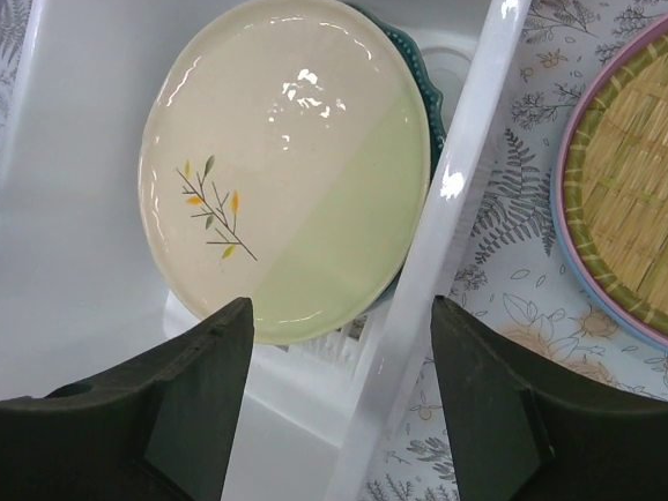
[request] Looking at this photo, what's the depth of the point at (443, 434)?
[reply] 32.0 centimeters
[request] Where along the depth axis is the point at (310, 255), counting from the camera?
[reply] 26.8 centimeters
[request] Which is more close to camera, the point at (12, 299) or the point at (321, 55)?
[reply] the point at (321, 55)
[request] In this picture, how far from the camera is the point at (124, 298)?
[reply] 37.8 centimeters
[request] What's the camera depth reading for the point at (652, 337)?
[reply] 23.8 centimeters
[request] The point at (593, 184) is how far from the camera?
[reply] 25.6 centimeters
